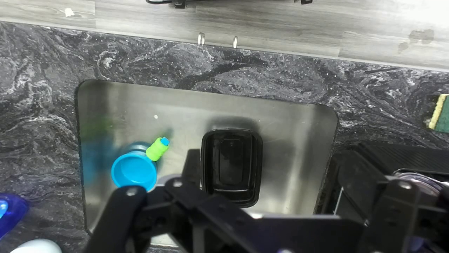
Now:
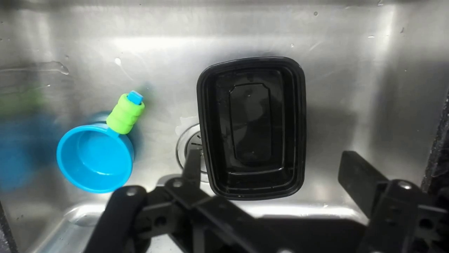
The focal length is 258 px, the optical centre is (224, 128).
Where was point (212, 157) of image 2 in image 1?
[205, 179]
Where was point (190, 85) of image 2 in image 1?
[197, 135]
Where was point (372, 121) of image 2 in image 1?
[301, 168]
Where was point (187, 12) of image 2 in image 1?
[201, 96]
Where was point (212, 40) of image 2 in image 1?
[213, 112]
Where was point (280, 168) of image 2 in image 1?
[246, 190]
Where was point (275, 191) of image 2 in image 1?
[241, 203]
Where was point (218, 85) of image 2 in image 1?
[214, 137]
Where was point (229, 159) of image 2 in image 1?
[215, 181]
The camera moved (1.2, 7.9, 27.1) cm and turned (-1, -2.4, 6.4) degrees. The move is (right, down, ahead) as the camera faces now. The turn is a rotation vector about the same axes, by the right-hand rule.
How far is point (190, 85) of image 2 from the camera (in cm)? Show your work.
In image 1: (197, 135)
Lens distortion: small
With the camera's turn undone = (197, 135) rotated by (1, 2.4, -6.4) degrees = (209, 133)
Shift in y = 133 − 85 = 48 px
Pixels from centre = 133 − 128 = 5 px
Depth = (focal length × move down − pixels from centre × move ahead) / shift = (258 × 7.9 − 5 × 27.1) / 48 = (2038.2 − 135.5) / 48 = 1902.7 / 48 = 39.6 cm
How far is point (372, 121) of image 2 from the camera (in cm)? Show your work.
In image 1: (301, 168)
Lens distortion: small
With the camera's turn undone = (301, 168) rotated by (1, 2.4, -6.4) degrees = (317, 154)
Shift in x = 317 − 372 = -55 px
Pixels from centre = 317 − 224 = 93 px
Depth = (focal length × move right − pixels from centre × move ahead) / shift = (258 × 1.2 − 93 × 27.1) / (-55) = (309.6 − 2520.3) / (-55) = -2210.7 / (-55) = 40.2 cm
